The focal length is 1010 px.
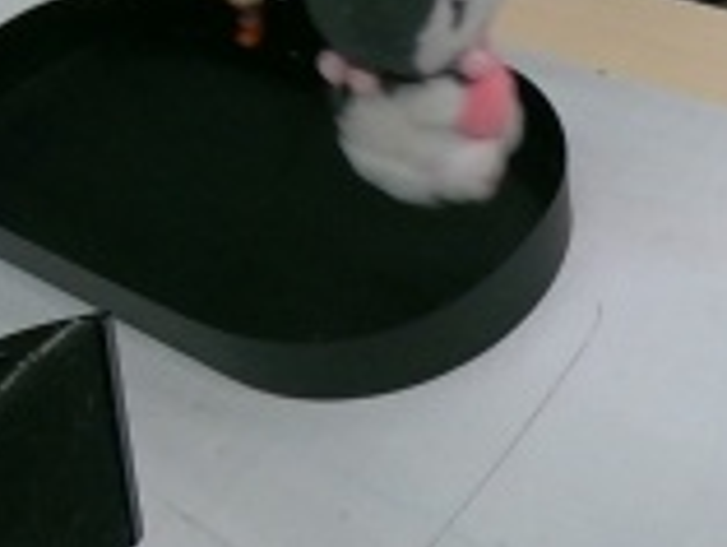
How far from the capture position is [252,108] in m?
0.45

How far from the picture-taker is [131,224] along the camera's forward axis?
1.354 feet

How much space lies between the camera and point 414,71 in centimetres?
28.9

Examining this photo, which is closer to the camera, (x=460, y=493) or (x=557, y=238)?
(x=460, y=493)

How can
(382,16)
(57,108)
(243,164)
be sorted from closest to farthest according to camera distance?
(382,16)
(243,164)
(57,108)

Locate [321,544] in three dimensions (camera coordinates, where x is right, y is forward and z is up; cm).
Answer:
(-1.1, 29.4, -7.9)

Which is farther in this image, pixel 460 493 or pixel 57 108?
pixel 57 108

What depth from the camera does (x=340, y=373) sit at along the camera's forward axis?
12.49 inches

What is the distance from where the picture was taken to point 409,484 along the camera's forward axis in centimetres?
30.0

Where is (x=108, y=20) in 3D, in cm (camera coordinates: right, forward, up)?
(-11.9, 50.4, 12.0)

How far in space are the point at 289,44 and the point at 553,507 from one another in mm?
256

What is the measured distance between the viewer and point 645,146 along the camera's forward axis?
1.236 feet

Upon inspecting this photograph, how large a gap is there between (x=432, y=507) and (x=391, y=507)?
13 millimetres

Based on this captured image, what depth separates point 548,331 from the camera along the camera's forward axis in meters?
0.33

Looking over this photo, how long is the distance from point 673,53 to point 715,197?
0.389 feet

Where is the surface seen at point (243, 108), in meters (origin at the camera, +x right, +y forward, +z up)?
(-0.050, 0.449, 0.071)

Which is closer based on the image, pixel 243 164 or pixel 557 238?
pixel 557 238

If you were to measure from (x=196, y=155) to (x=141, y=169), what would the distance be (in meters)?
0.02

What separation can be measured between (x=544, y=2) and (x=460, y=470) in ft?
0.91

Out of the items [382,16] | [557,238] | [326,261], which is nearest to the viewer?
[382,16]

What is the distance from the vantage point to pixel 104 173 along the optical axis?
0.44m

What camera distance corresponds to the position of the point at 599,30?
0.47 metres

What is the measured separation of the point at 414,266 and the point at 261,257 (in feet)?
0.20
